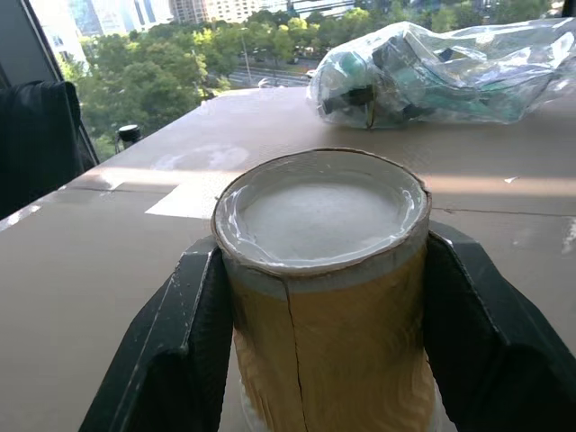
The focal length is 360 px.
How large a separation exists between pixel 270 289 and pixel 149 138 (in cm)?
49.4

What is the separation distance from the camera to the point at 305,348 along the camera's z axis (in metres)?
0.074

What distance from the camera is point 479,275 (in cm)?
6.7

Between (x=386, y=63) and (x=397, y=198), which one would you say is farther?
(x=386, y=63)

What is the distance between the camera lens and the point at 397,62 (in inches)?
14.20

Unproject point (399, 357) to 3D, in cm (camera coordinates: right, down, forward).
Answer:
(2.5, 3.1, 7.9)

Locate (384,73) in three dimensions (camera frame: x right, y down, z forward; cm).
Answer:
(9.8, -14.7, 36.1)

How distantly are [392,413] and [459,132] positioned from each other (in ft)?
1.172

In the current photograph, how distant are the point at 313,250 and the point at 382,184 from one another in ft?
0.100

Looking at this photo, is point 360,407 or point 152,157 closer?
point 360,407

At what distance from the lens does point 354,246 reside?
7.3 cm

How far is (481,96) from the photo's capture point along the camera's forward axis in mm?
343

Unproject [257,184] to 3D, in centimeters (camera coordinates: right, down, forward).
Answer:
(-0.9, -0.9, 10.1)

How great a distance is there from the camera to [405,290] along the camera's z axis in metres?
0.074

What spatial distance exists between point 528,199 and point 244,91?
21.67 inches

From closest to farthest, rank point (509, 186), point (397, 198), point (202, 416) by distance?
point (202, 416) → point (397, 198) → point (509, 186)

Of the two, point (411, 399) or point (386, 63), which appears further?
point (386, 63)

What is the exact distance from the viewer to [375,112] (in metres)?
0.375

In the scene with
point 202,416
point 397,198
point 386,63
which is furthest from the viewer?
point 386,63

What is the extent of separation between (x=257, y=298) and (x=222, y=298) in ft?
0.034

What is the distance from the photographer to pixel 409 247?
0.235 ft

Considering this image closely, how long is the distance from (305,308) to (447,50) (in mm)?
396

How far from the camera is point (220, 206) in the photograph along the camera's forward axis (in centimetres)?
9.3
